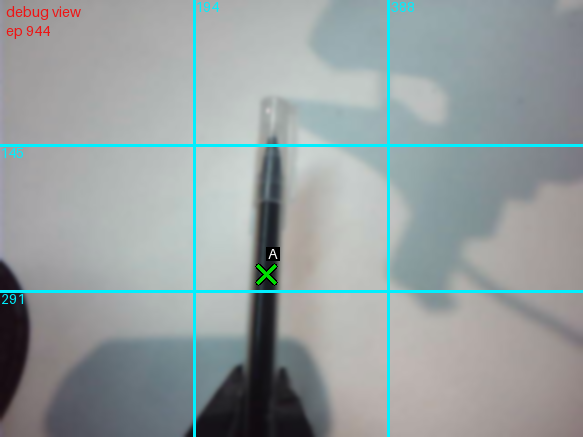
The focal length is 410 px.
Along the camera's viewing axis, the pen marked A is 4 inches out.
